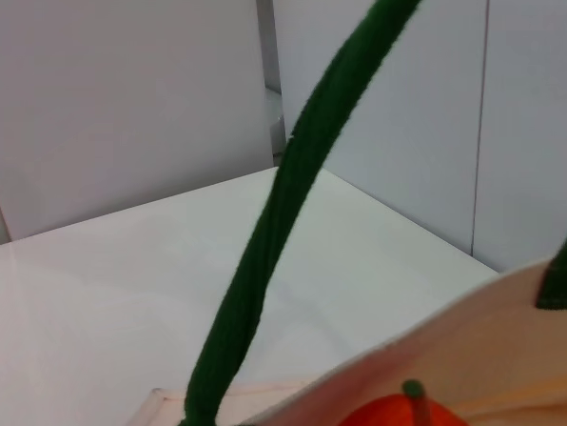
the depth at pixel (56, 415)? No need to be exact. -> about 17 in
Which is more close to camera, pixel (286, 367) or pixel (151, 2)? -> pixel (286, 367)
Give an estimate of the distance between pixel (384, 95) and pixel (64, 176). No need to be exact. -> about 16 in
Now determine: pixel (155, 142) or pixel (384, 95), which is farther from the camera? -> pixel (155, 142)
Could you estimate how far pixel (64, 176) is from the camera? No need to be exact. -> about 29 in
Depth reading at pixel (50, 76)? No need to be exact. -> about 27 in
